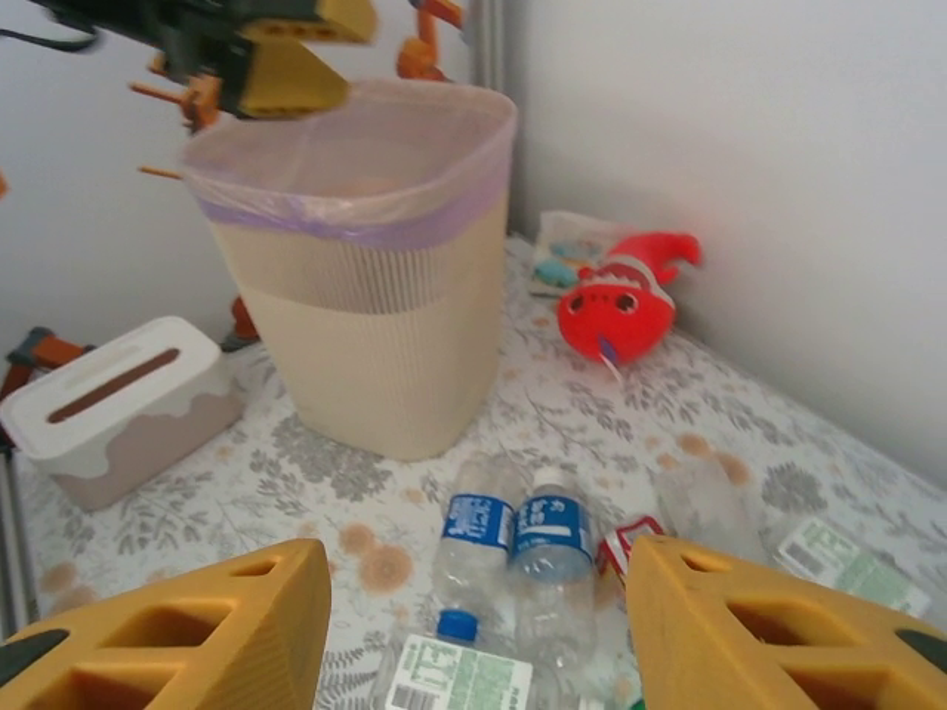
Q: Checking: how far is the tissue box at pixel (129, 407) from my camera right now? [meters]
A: That's 0.548 m.
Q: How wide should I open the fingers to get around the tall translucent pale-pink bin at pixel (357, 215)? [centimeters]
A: Close to 23.8 cm.
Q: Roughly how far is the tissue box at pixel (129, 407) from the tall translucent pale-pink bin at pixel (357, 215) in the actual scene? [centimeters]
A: 32.5 cm or so.
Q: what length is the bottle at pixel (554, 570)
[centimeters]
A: 16.4 cm end to end.
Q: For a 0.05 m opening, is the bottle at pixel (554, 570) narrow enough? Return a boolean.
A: false
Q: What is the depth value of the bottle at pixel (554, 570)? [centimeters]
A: Estimated at 44.4 cm.
